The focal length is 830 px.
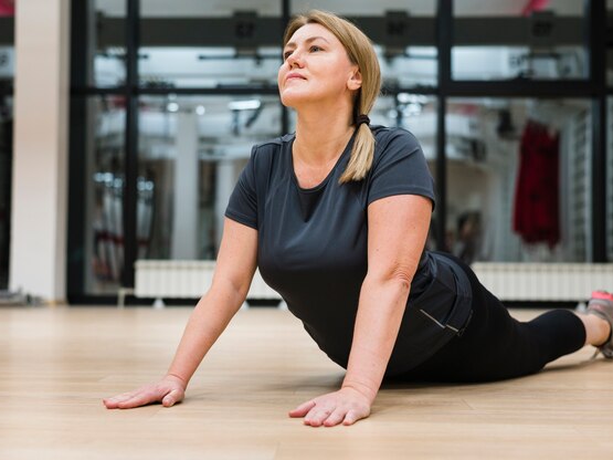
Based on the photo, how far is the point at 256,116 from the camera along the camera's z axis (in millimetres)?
7275

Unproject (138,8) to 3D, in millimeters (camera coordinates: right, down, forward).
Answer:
(-1478, -1950, 7300)

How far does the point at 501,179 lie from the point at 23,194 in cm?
405

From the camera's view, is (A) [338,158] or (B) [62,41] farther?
(B) [62,41]

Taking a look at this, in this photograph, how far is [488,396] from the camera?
1.74 meters

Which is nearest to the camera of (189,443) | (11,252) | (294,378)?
(189,443)

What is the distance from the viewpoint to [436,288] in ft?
5.53

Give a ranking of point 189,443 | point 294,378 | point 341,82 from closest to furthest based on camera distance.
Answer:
1. point 189,443
2. point 341,82
3. point 294,378

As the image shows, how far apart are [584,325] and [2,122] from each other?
633 cm

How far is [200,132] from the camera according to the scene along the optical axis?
7.28 meters

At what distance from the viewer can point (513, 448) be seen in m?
1.19

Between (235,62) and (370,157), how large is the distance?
5884mm

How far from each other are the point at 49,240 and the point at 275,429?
5.99 meters

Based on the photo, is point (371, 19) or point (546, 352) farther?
point (371, 19)

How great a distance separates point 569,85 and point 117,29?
13.0ft

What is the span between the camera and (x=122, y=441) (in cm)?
122

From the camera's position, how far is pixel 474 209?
283 inches

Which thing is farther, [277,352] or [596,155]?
[596,155]

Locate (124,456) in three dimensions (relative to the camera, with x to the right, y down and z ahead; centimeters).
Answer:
(-25, 31, 112)

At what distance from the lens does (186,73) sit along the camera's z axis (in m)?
7.28

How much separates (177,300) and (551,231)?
10.8ft

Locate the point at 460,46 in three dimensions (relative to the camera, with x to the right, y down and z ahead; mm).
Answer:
(1334, -1589, 7223)

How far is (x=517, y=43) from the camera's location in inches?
283
